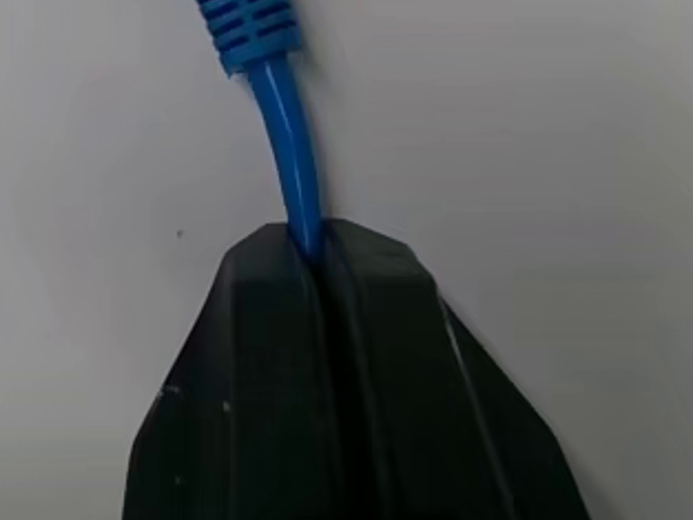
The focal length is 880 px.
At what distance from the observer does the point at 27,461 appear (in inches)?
4.12

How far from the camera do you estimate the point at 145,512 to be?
0.203 ft

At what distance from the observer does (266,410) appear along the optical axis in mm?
67

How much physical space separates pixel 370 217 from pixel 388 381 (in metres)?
0.04

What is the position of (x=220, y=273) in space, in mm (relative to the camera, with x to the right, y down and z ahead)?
(-12, 1, 82)

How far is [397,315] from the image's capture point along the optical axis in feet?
0.25

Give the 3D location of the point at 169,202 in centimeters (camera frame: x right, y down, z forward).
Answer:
(-2.2, -0.7, 10.6)

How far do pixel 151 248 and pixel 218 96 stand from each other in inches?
0.81

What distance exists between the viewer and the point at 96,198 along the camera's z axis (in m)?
0.10

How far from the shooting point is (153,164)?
4.14 inches

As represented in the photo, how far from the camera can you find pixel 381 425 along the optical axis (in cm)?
6.7

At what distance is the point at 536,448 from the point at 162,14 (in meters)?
0.07

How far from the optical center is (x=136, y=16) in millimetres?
104

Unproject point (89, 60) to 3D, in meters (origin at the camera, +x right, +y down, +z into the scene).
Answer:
(-0.032, -0.025, 0.104)

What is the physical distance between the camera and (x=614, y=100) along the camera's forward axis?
0.11 meters
